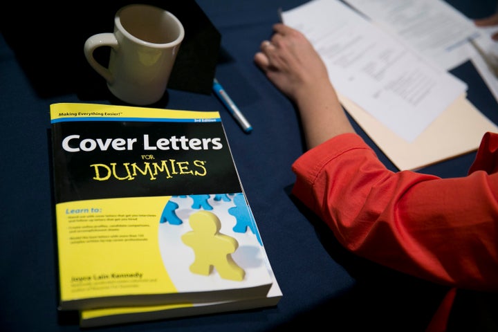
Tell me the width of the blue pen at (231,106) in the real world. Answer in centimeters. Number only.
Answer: 1.0
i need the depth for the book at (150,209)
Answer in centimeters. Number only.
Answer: 53.4
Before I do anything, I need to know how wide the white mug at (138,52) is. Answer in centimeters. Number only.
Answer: 9.3
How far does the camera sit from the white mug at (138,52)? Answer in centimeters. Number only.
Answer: 57.4
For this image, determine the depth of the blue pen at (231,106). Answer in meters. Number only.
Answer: 0.690
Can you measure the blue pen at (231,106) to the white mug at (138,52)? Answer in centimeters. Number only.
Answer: 15.2
